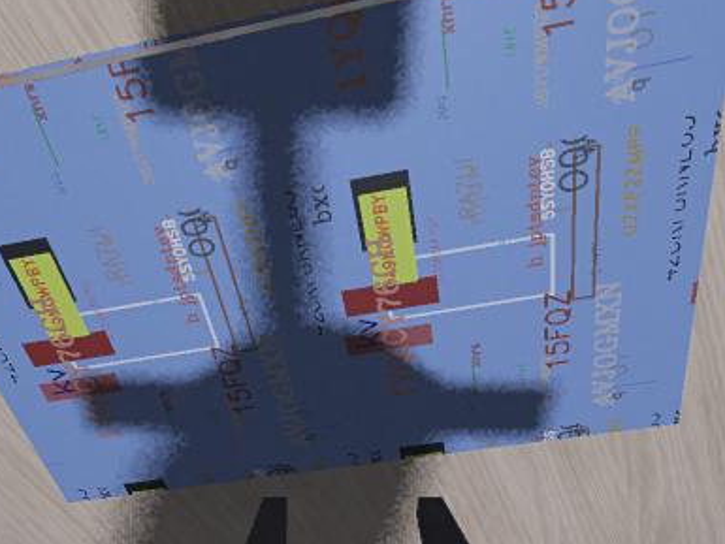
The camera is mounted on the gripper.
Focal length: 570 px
Range to the book seen at (338, 219)? 13.9 cm.
From where this photo was taken, how far away is pixel (458, 272)? 15.0 cm.
distance from pixel (153, 275) to the book seen at (338, 219)? 5.1 cm.
which of pixel (597, 281) and pixel (680, 51) does the camera see from farther away Pixel (597, 281).
I need the actual distance from pixel (611, 196) to pixel (597, 281), not the on-screen one. 2.4 cm.
